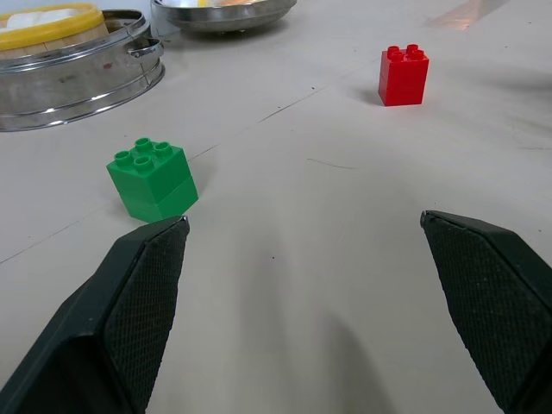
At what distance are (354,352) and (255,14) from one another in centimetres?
45.6

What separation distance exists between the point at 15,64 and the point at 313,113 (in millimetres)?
271

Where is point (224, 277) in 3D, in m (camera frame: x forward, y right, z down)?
(0.170, -0.025, 0.035)

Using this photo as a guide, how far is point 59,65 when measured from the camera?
313mm

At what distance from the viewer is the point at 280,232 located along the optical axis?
7.47 inches

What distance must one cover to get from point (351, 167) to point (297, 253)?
0.08 metres

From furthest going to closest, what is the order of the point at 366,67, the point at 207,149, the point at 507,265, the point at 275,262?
the point at 366,67
the point at 207,149
the point at 275,262
the point at 507,265

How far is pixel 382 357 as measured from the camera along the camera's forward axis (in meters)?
0.13

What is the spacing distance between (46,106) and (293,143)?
24.5 centimetres

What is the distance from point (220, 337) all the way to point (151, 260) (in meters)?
0.08

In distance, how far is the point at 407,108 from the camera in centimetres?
28.6

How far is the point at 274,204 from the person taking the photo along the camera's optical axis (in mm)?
208

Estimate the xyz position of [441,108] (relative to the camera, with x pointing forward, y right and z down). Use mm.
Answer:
(281, 139, -83)

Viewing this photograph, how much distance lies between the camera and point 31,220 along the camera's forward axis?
22.3cm

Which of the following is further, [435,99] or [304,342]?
[435,99]

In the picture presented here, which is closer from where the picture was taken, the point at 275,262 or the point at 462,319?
the point at 462,319

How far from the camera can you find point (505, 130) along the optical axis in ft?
0.80

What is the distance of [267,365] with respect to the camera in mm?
133

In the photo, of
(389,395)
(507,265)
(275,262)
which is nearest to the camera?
(507,265)

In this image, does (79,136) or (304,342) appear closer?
(304,342)

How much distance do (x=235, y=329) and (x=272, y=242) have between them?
0.174 feet

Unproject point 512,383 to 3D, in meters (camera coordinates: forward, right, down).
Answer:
(0.064, 0.046, 0.034)

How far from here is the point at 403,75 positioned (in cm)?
26.9
